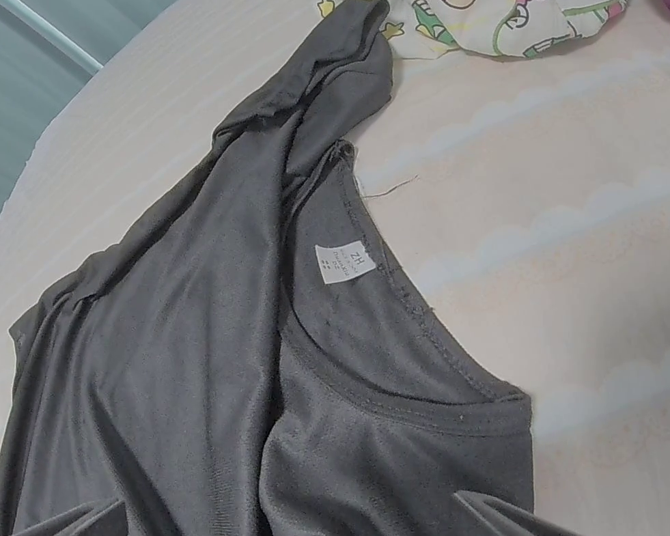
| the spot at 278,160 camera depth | 0.227 metres |
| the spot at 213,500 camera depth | 0.153 metres |
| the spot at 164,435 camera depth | 0.187 metres |
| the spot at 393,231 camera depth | 0.190 metres |
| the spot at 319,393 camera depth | 0.158 metres |
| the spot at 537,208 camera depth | 0.163 metres |
